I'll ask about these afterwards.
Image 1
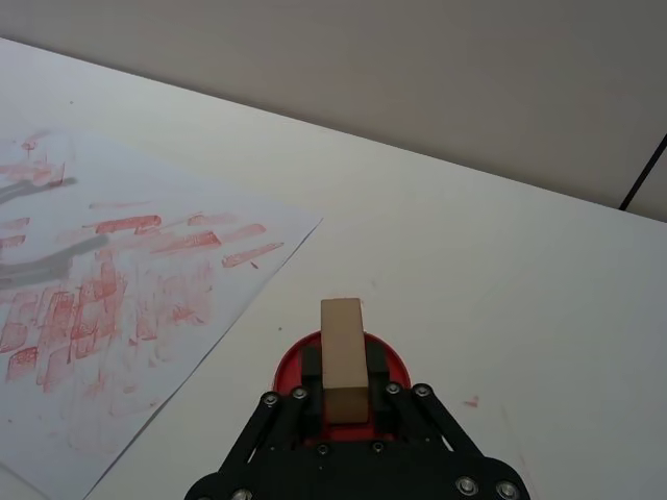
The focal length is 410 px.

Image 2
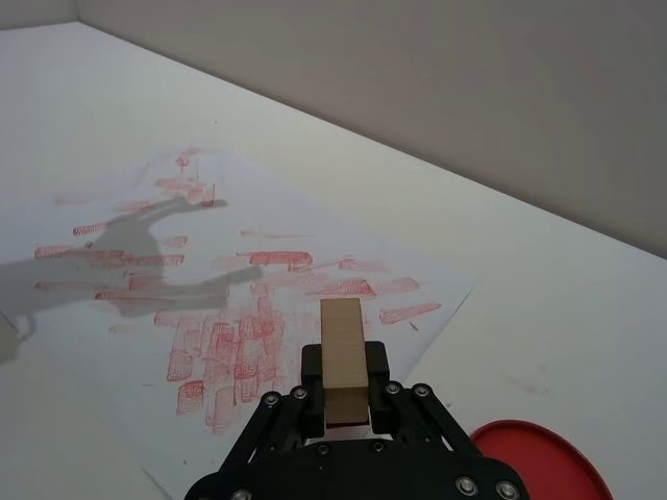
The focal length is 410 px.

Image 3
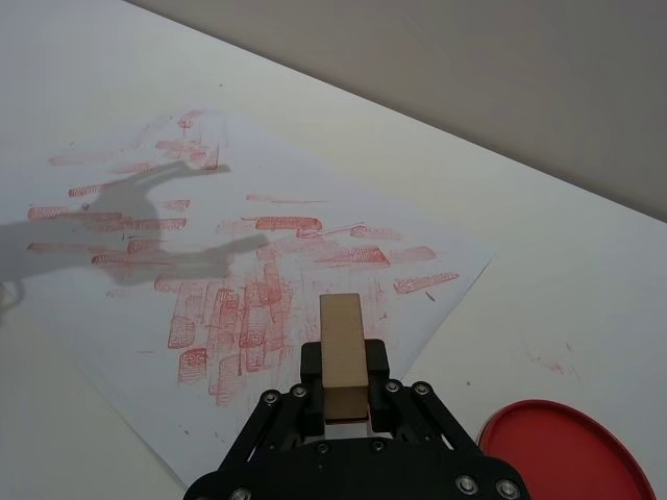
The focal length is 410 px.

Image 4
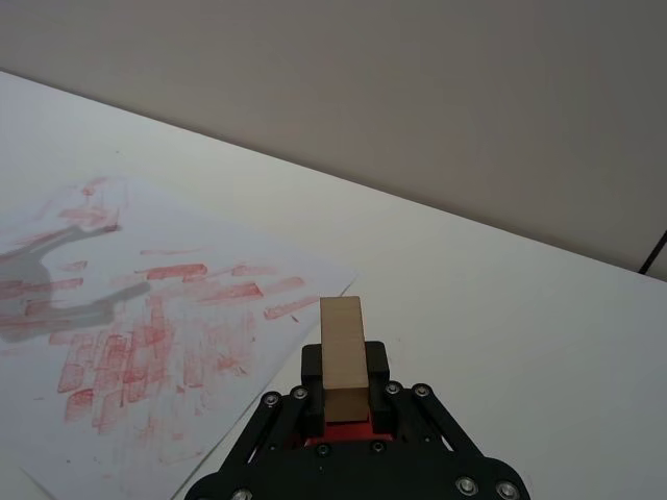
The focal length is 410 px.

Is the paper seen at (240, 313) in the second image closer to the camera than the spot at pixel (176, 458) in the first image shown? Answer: nope
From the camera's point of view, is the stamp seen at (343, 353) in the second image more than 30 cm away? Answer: nope
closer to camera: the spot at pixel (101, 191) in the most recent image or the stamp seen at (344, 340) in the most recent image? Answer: stamp seen at (344, 340) in the most recent image
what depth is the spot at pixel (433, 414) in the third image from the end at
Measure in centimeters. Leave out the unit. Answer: 13.3
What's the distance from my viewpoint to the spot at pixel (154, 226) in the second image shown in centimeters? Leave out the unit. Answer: 30.2
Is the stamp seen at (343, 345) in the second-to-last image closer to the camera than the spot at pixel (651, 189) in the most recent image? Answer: yep
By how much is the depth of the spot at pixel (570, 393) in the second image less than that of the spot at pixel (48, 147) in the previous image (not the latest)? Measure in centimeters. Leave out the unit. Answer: 8.9
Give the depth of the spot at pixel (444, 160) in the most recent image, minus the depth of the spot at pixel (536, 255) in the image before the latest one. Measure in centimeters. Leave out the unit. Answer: 11.9
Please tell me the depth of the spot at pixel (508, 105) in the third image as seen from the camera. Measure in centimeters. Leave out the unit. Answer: 35.1
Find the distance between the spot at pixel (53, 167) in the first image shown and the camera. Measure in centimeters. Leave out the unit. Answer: 33.4
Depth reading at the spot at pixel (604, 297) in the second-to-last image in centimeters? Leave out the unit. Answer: 24.7
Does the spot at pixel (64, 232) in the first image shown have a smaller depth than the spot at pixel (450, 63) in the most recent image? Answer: yep
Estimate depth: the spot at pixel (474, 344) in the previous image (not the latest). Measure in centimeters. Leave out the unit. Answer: 21.5
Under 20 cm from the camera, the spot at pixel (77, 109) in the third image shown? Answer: nope
